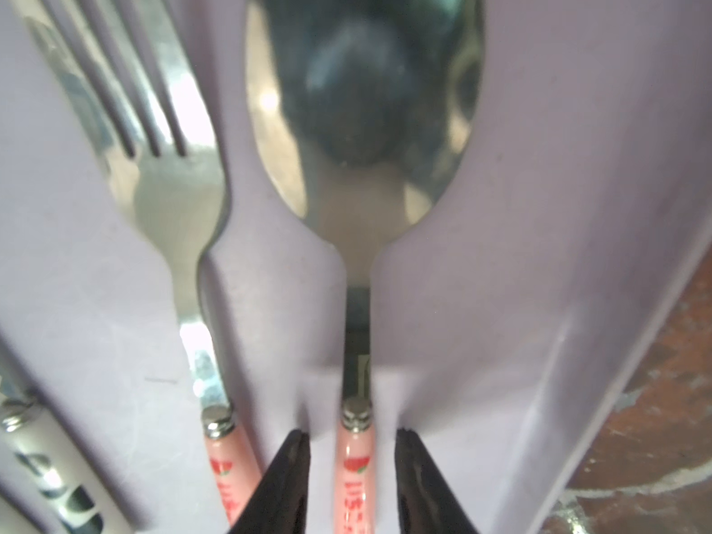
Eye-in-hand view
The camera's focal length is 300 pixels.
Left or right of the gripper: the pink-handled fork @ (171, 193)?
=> To reach the pink-handled fork @ (171, 193), the hand has to go left.
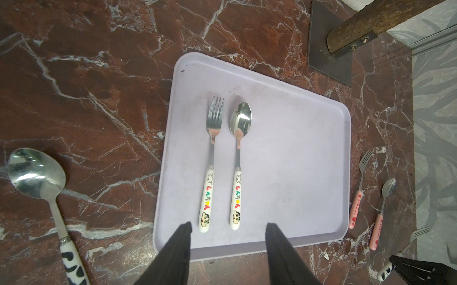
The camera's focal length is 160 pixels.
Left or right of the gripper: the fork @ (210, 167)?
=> To reach the fork @ (210, 167), the hand has to go left.
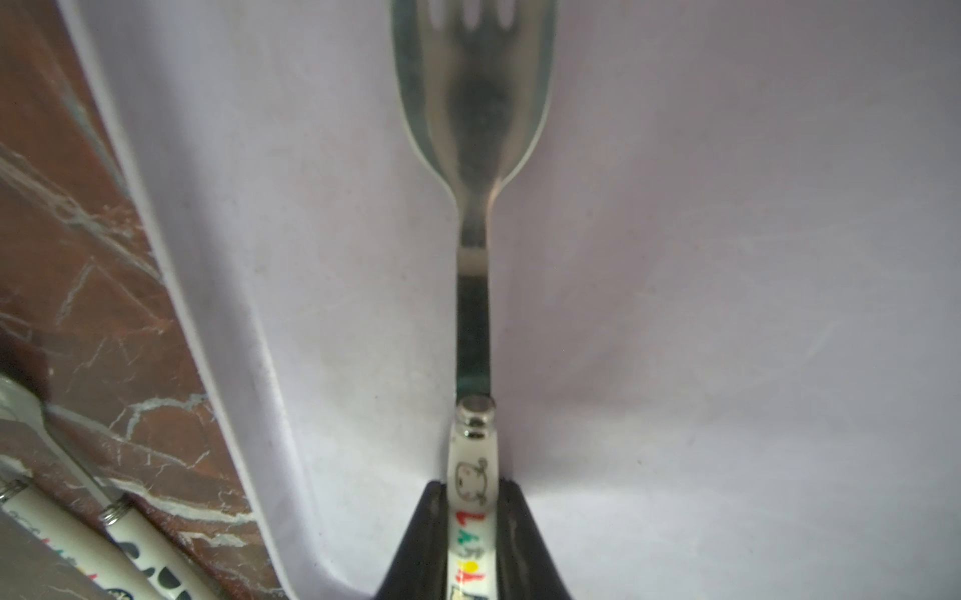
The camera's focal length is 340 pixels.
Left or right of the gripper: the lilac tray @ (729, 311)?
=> To reach the lilac tray @ (729, 311), the hand has to go right.
